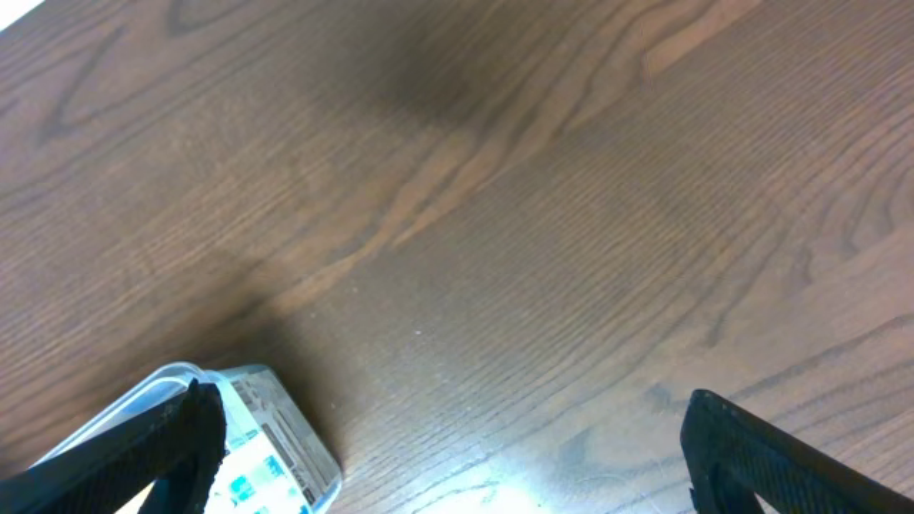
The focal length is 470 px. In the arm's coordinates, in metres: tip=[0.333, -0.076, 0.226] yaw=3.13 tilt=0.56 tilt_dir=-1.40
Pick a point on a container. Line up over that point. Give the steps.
Container: at (277, 477)
Where the gripper would land: (491, 344)
Error right in the picture: about -0.125 m
Error up in the picture: about -0.076 m
Picture right, in the arm's axes = (cos(yaw), sin(yaw)) = (cos(3.13), sin(3.13)) = (-1.000, 0.012)
Picture up, in the arm's axes = (-sin(yaw), cos(yaw)) = (-0.012, -1.000)
Move = error right * picture right + error up * picture up = -0.125 * (-1.000, 0.012) + (-0.076) * (-0.012, -1.000) = (0.126, 0.074) m
Target = tip + move = (0.333, -0.076) + (0.126, 0.074) = (0.459, -0.002) m
Distance to move = sqrt(0.126^2 + 0.074^2) = 0.146 m
Lined up before the move (within 0.02 m)? 0.146 >= 0.02, so no
